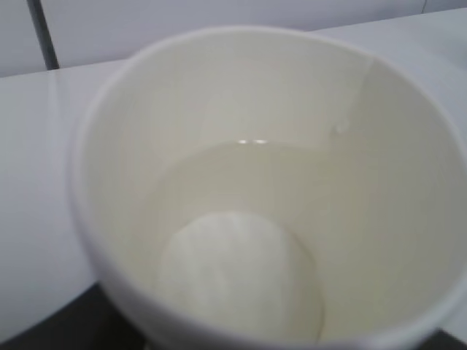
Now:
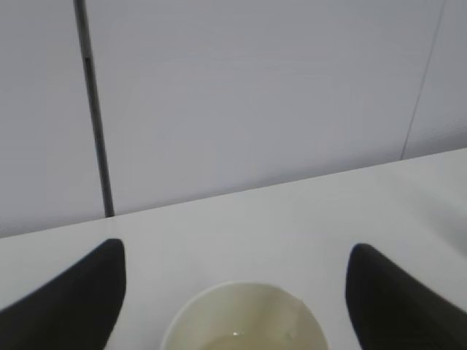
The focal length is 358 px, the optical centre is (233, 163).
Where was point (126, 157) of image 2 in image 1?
out of view
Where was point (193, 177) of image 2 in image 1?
[164, 21]
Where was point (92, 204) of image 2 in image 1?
[26, 52]
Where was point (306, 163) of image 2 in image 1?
[310, 12]
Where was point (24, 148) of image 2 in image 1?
out of view
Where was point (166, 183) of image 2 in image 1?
[127, 27]
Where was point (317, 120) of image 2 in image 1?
out of view
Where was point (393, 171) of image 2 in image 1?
[414, 23]
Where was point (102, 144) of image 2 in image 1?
out of view
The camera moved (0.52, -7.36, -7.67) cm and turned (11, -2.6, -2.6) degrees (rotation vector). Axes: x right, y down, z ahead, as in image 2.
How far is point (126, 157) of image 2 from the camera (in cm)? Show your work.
Match in image 1: out of view, so can't triangulate
Depth by eye ≈ 34.1 cm
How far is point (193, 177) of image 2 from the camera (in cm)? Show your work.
Match in image 1: (164, 21)
Lens distortion: small
With the camera's turn undone = (164, 21) rotated by (-11, 2.6, 2.6) degrees = (189, 94)
Disparity in y = 94 - 177 = -83 px
Pixels from centre = 94 - 163 = -69 px
Depth = (focal length * move down - pixels from centre * move ahead) / disparity = (358 * (-7.36) - (-69) * (-7.67)) / (-83) = (-2634.88 - 529.23) / (-83) = -3164.11 / (-83) = 38.1 cm
